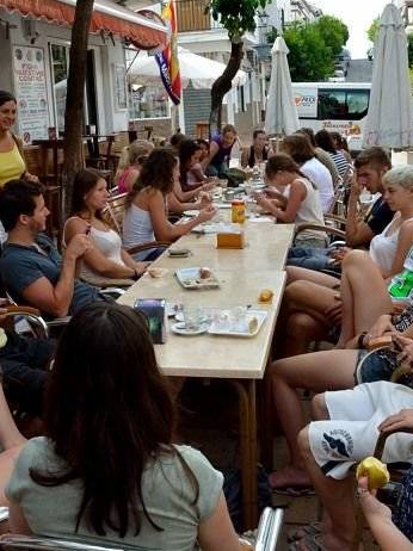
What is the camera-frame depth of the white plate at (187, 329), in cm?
294.7
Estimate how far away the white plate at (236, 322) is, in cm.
295.4
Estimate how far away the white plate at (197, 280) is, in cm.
370.9
